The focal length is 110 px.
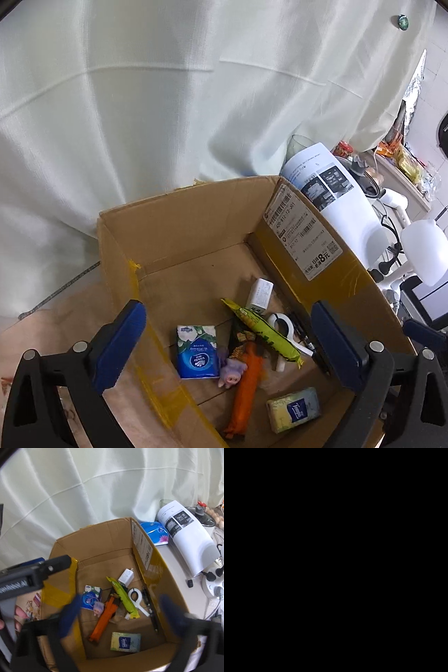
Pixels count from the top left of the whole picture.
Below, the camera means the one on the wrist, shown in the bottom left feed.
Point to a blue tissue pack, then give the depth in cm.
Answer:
[91,598], 29.4 cm

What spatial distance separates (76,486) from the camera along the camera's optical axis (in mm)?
245

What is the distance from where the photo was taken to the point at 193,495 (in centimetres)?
38.5

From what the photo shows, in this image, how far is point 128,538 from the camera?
0.339m

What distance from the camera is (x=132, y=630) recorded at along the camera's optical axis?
0.234 meters

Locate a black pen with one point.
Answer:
[149, 606]

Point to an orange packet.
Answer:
(104, 618)

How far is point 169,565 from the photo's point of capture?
33.3 centimetres

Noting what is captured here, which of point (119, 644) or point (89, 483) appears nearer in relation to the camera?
point (119, 644)

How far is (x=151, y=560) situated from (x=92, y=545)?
0.201 meters

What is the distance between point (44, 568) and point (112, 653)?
0.271 meters

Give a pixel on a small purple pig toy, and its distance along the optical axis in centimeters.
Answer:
(98, 608), 27.3 centimeters

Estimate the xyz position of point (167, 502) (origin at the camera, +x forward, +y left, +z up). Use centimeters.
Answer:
(37.4, -23.9, 25.9)

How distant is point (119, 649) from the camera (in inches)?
7.32

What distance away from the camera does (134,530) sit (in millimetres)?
292

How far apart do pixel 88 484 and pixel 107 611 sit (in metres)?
0.373

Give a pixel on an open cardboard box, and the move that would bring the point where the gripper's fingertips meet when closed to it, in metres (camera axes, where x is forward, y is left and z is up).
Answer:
(94, 527), offset (0.167, 0.065, 0.137)

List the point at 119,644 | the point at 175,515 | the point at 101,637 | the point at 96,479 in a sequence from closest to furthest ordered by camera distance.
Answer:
1. the point at 119,644
2. the point at 101,637
3. the point at 96,479
4. the point at 175,515

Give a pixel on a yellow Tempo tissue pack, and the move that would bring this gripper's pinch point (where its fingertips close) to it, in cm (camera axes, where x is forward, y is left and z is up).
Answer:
(126, 642), offset (6.8, -1.7, -15.1)

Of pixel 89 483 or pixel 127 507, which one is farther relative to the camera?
pixel 127 507

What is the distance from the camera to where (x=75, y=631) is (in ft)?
0.722

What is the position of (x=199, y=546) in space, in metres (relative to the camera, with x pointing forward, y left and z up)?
(0.256, -0.279, 0.047)

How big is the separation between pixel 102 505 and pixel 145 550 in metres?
0.228
